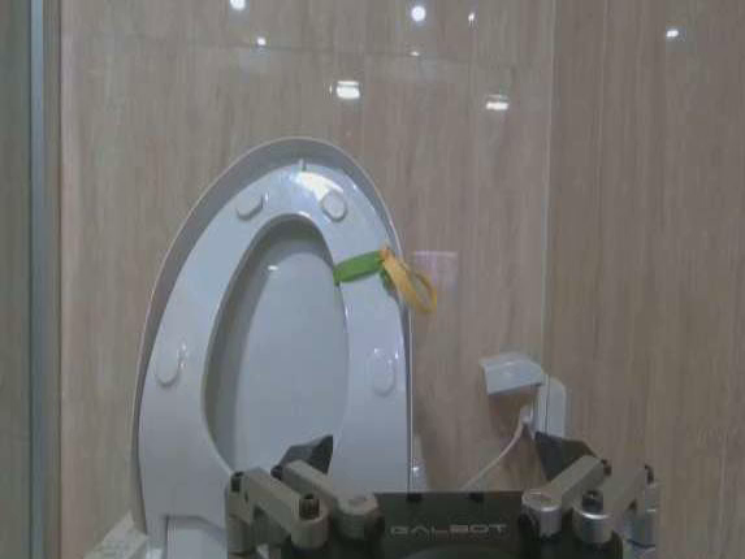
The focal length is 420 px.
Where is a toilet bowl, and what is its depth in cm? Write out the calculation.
Location: (264, 358)
Edge pixels: (138, 381), (408, 381)
Size in pixels = 408 - 138 = 270 px
True size ≈ 37.7 cm
Distance from the camera = focal length · true size / size in pixels = 420 · 37.7 / 270 = 58.6 cm
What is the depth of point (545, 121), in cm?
91.5
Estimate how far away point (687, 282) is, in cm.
45.1
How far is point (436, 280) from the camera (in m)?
0.896
